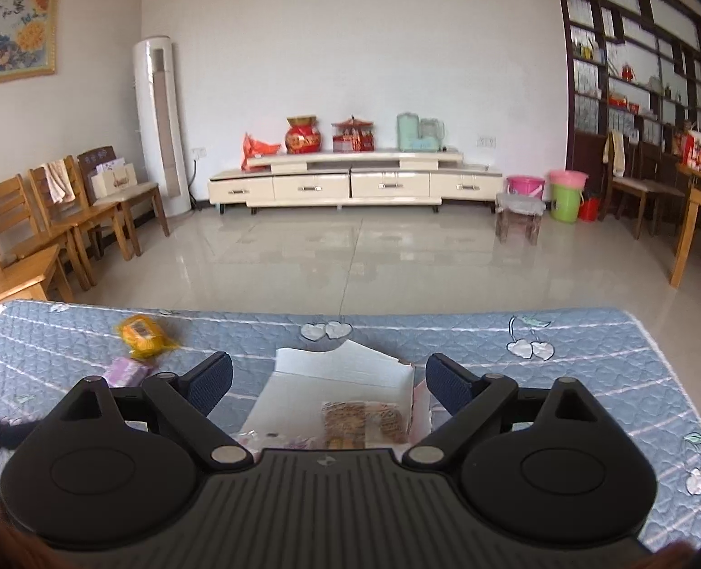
- yellow packet position in the image: 139,335
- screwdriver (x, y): not in the image
- box (x, y): 339,364
- cream TV cabinet position in the image: 352,183
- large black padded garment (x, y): not visible
